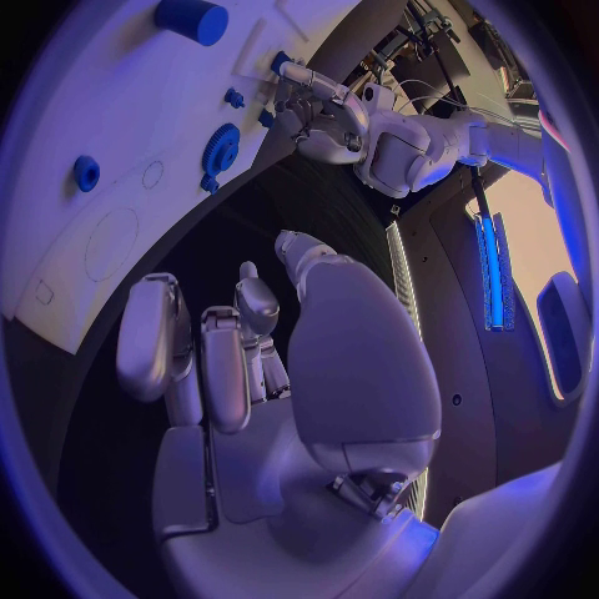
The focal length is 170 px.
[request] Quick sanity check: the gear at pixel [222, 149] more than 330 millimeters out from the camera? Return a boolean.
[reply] False
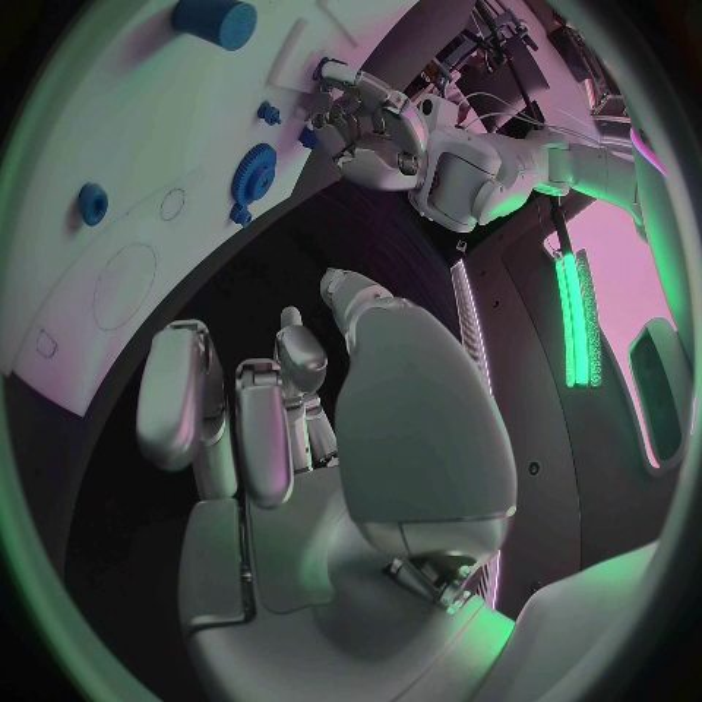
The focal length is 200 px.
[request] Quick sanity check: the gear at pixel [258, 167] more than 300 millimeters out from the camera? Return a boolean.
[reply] False
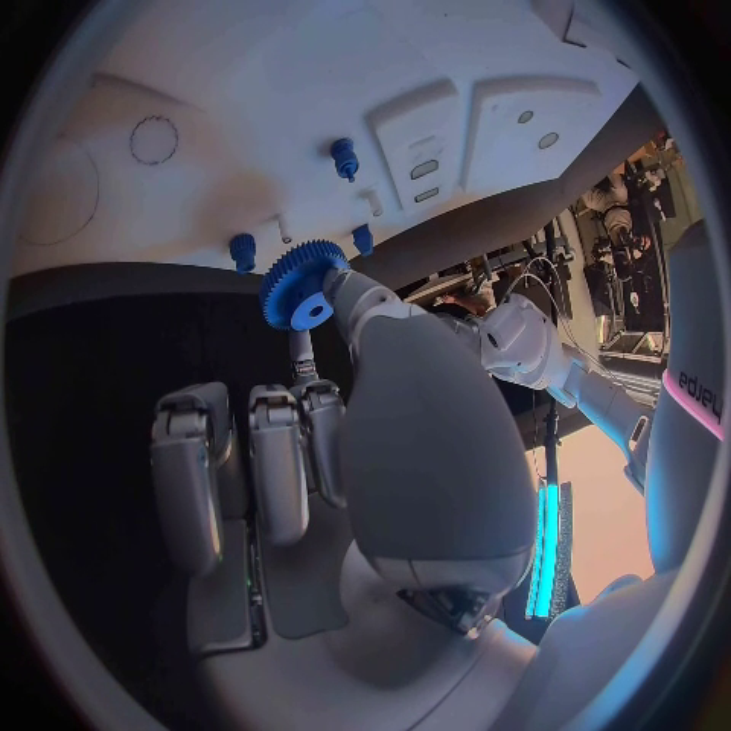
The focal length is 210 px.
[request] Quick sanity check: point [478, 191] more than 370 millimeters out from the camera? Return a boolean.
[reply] False
